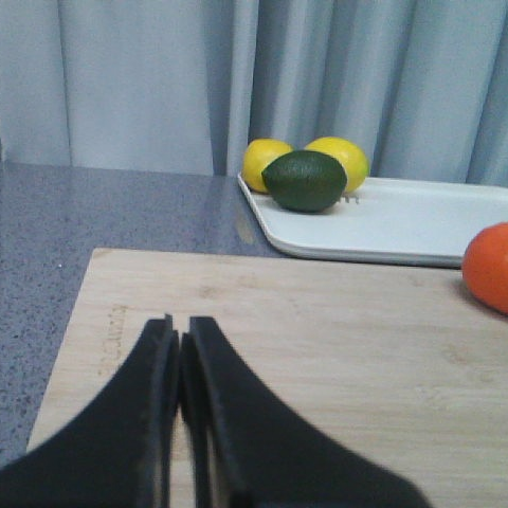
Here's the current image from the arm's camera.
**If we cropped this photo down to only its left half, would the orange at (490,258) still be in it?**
No

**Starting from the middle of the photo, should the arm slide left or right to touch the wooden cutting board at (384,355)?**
Right

